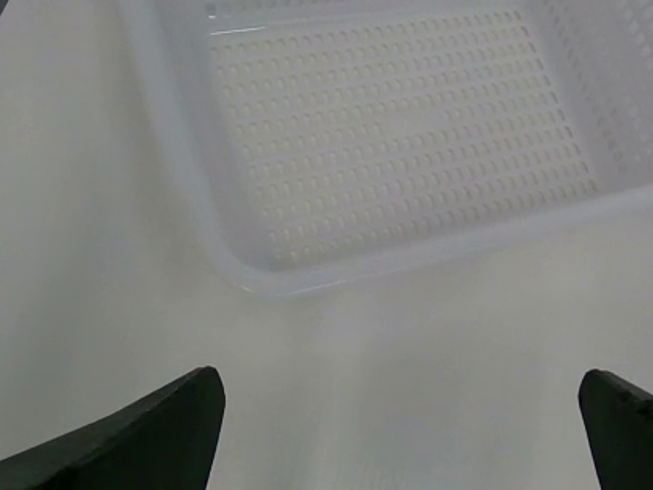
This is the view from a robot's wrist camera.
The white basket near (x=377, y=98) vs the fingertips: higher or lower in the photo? Higher.
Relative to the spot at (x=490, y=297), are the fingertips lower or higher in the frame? Lower.
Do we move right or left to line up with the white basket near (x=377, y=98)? Left.
